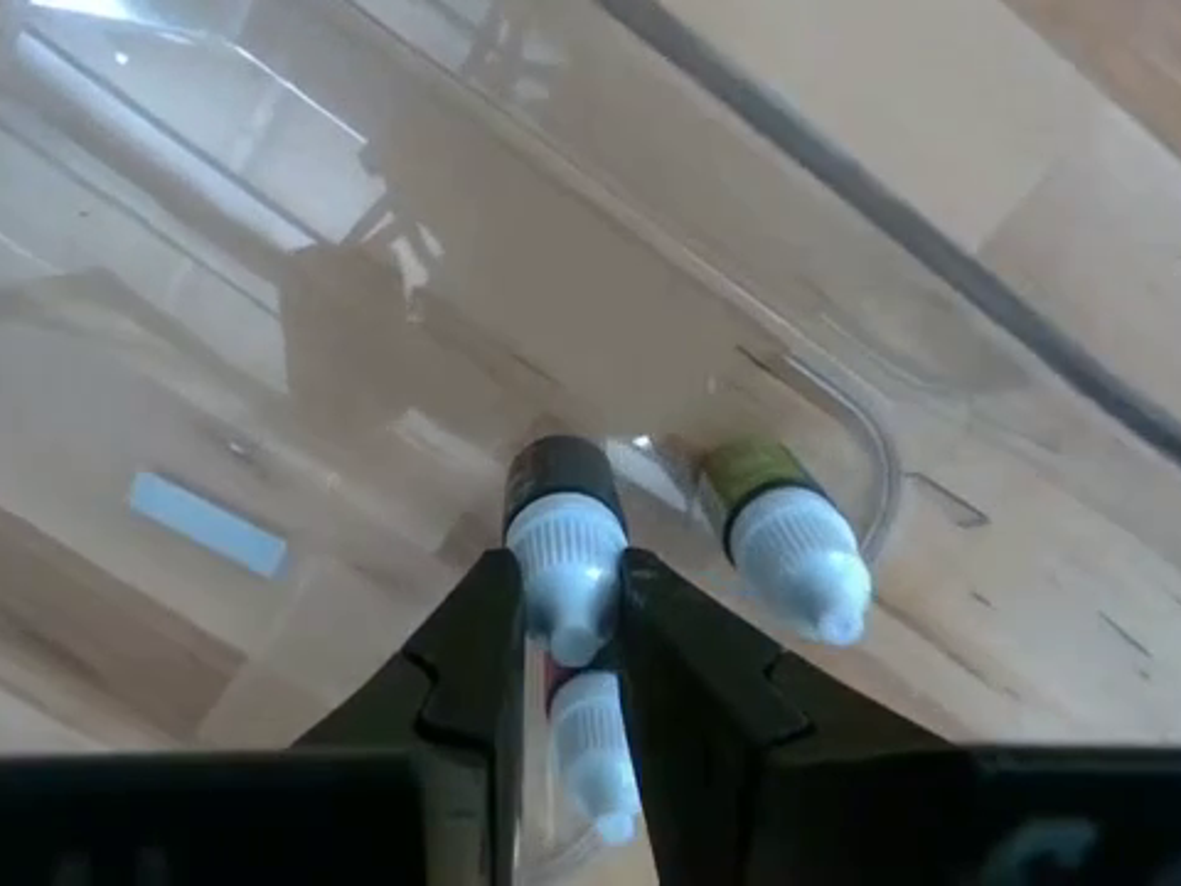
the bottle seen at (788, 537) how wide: The width of the bottle seen at (788, 537) is 0.017 m.
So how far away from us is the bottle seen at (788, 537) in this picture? The scene depth at the bottle seen at (788, 537) is 0.118 m.
